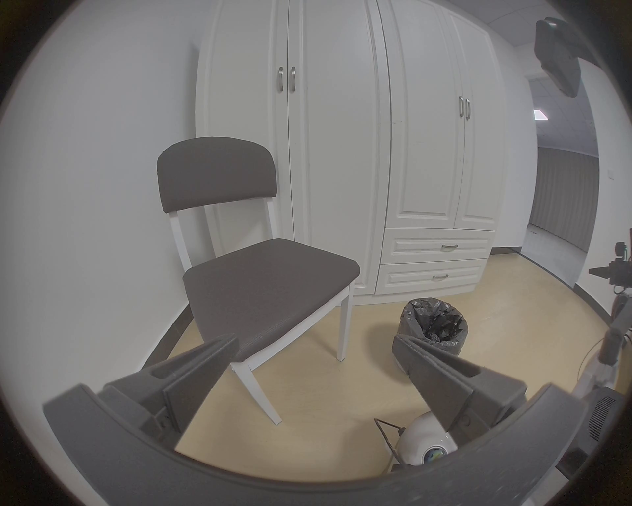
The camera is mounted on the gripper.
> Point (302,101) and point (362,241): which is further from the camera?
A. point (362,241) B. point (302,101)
A
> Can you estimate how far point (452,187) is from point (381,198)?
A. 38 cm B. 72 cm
A
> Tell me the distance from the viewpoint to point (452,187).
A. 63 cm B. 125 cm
A
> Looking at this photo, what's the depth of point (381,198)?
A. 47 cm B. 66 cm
B
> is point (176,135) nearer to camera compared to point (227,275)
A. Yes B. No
B
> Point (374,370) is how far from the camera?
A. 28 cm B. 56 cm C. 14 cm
B
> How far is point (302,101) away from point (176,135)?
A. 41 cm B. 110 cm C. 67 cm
C
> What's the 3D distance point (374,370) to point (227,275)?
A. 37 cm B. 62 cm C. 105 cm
B
